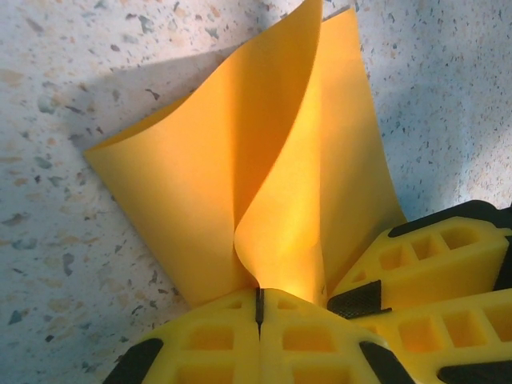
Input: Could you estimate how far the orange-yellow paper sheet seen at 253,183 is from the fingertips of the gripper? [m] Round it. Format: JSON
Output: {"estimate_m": 0.04}
